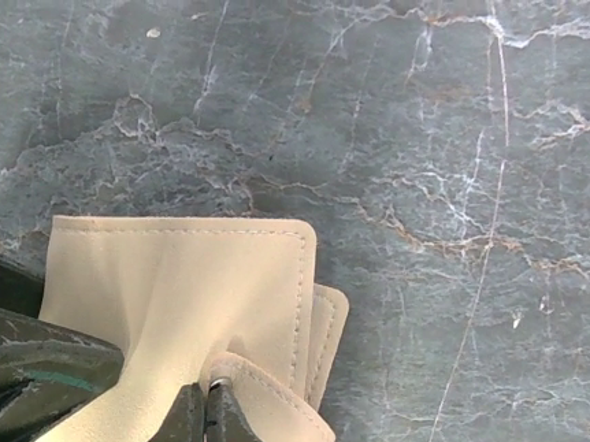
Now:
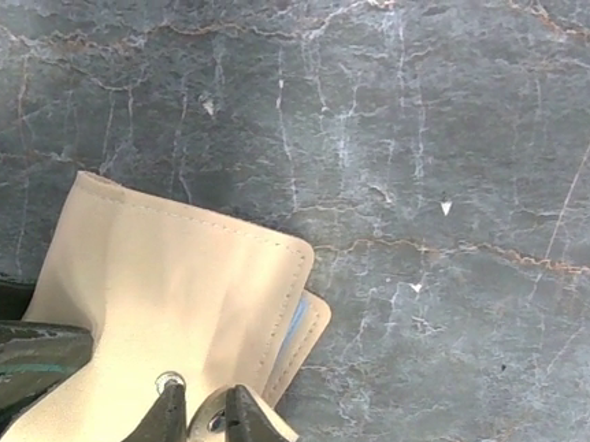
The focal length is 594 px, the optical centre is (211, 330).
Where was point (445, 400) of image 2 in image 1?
out of view
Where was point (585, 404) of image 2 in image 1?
out of view
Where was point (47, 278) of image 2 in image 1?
moved
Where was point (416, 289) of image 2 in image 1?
out of view
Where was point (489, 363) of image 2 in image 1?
out of view
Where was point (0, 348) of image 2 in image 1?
moved
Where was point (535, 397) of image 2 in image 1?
out of view
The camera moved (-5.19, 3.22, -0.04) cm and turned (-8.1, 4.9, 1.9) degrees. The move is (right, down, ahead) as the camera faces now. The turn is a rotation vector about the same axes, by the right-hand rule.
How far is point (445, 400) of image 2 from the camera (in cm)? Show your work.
Match in image 1: out of view, so can't triangulate
Estimated depth ≈ 18.4 cm
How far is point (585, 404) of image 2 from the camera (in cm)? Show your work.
Match in image 1: out of view, so can't triangulate
Estimated depth ≈ 18.2 cm
